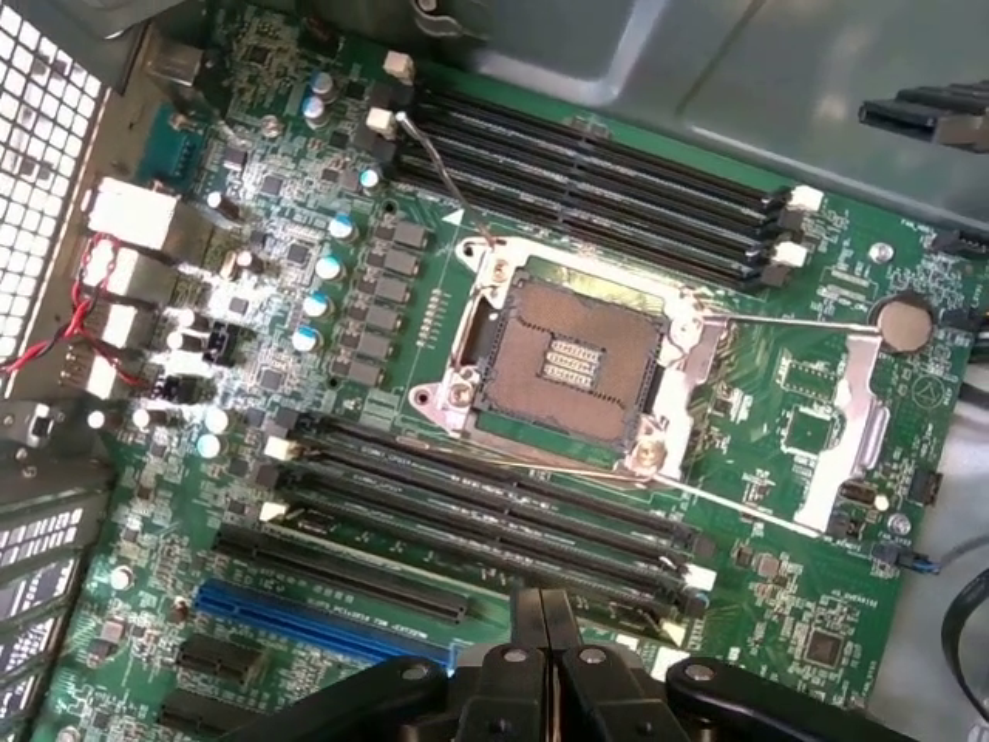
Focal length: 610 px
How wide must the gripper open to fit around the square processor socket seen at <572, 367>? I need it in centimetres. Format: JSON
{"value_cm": 6}

